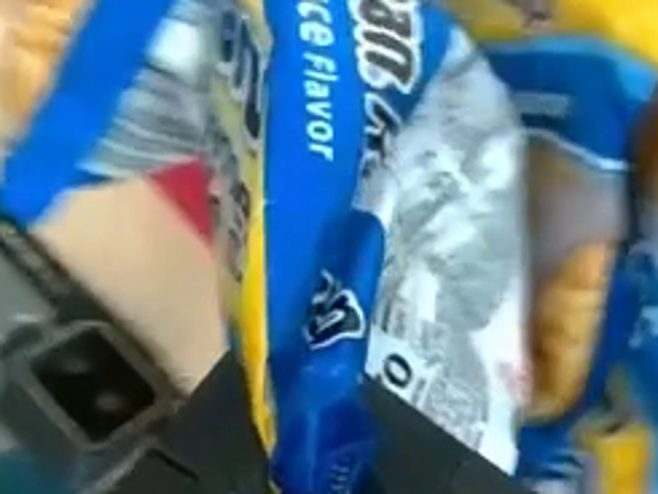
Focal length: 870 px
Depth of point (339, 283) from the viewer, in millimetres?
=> 91 mm.
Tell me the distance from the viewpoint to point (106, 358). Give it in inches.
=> 11.8 in.
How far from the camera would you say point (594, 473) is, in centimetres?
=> 15.4 cm.
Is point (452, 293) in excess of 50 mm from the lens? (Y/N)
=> Y.
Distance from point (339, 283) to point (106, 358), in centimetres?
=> 22.7 cm.
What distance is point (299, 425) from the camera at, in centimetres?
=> 8.3 cm.
